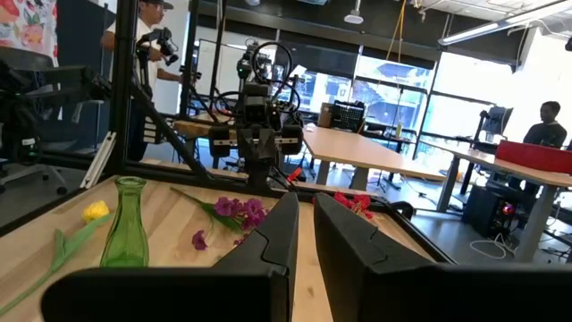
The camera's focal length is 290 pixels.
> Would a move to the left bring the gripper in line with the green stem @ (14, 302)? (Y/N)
Y
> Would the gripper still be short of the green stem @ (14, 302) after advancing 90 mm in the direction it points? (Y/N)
Y
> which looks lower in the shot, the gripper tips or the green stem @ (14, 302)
the green stem @ (14, 302)
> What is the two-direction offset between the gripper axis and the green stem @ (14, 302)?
left by 298 mm, down by 197 mm
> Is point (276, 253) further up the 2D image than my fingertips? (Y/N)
N
